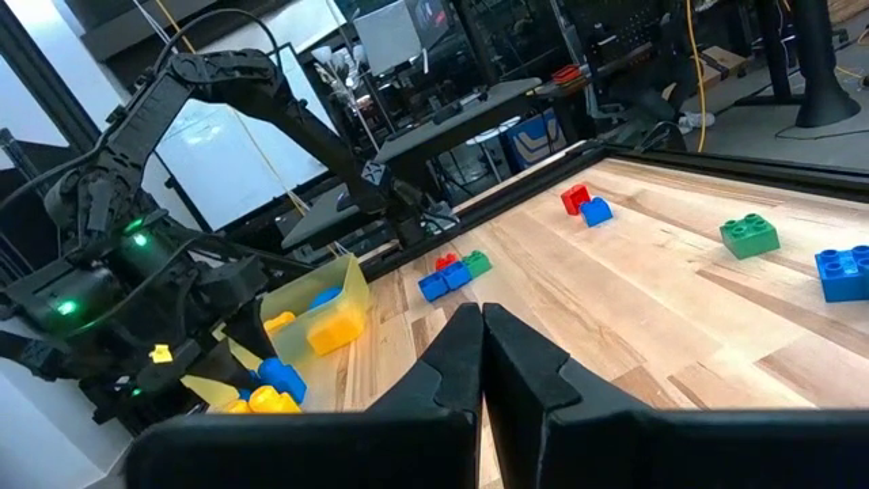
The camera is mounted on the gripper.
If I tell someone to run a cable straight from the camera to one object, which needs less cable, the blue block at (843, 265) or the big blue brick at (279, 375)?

the blue block

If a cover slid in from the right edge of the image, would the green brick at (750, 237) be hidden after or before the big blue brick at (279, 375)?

before

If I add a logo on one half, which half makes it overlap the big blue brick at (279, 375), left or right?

left

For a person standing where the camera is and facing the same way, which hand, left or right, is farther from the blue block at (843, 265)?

left

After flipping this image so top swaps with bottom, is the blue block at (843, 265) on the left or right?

right

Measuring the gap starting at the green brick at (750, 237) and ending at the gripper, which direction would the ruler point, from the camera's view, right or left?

left

